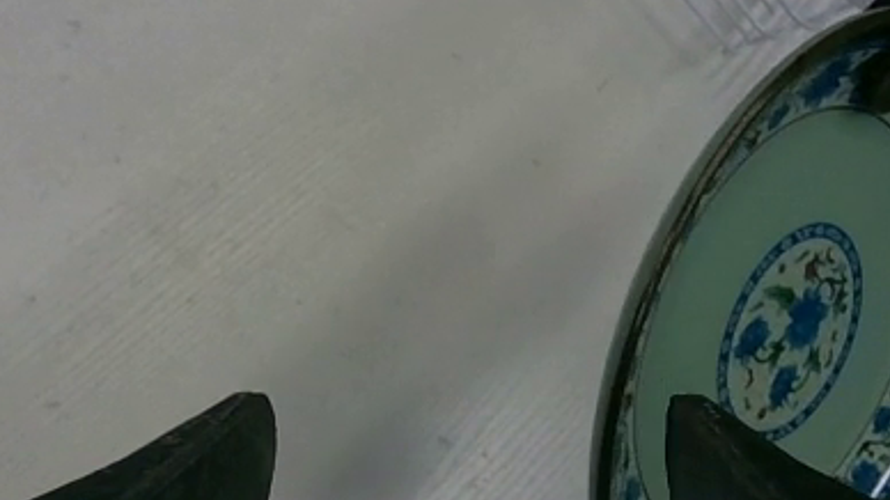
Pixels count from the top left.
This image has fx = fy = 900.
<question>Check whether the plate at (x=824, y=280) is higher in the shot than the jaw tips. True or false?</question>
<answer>True.</answer>
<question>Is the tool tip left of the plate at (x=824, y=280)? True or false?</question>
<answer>true</answer>
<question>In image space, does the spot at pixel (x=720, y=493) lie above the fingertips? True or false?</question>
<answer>False.</answer>
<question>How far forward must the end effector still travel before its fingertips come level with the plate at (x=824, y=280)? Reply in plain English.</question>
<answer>Looking down the gripper's axis, the fingertips are behind the plate at (x=824, y=280) by 58 mm.</answer>
